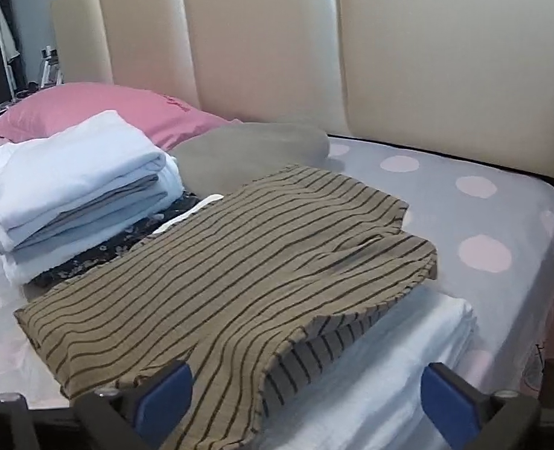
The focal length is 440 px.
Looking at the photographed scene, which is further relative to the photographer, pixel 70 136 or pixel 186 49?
pixel 186 49

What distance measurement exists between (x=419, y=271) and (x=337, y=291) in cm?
8.0

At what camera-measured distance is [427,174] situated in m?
0.718

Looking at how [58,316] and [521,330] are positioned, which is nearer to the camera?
[58,316]

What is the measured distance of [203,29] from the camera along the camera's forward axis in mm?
1055

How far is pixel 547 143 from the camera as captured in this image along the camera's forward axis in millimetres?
642

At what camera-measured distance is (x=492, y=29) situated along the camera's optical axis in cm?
62.2

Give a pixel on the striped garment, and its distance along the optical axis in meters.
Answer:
[226,283], 0.327 meters

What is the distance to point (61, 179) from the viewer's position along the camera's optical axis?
0.470 m

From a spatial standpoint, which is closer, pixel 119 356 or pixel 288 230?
pixel 119 356

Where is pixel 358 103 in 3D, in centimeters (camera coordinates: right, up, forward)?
(15.8, 24.2, 86.6)

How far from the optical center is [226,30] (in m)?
1.007

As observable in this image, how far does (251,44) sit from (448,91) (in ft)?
1.539

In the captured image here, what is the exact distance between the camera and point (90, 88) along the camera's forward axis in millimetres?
1080

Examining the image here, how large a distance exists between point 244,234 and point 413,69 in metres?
0.547

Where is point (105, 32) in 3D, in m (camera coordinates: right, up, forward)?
(-0.579, 0.652, 1.352)

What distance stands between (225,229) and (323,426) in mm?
185

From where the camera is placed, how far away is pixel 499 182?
0.668 metres
